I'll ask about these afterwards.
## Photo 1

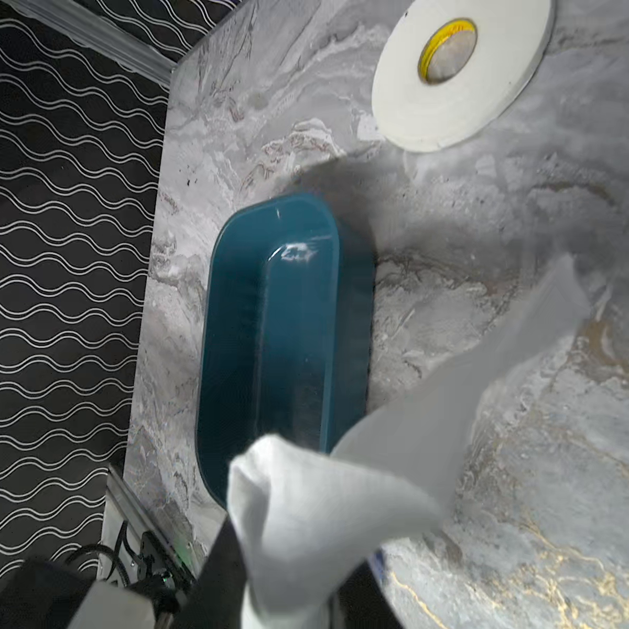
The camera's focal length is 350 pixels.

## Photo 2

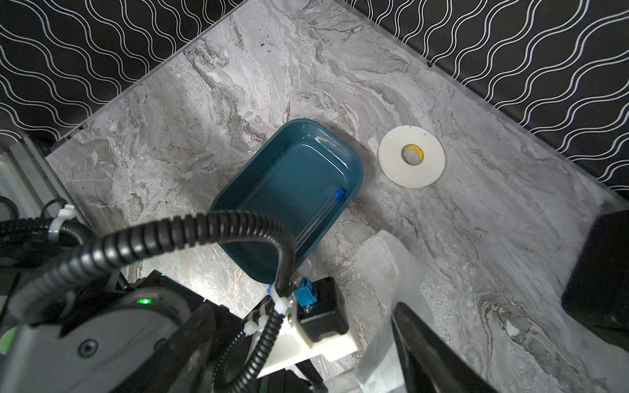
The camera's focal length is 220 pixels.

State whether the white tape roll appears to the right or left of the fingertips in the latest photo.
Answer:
right
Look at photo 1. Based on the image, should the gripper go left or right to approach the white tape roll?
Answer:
right
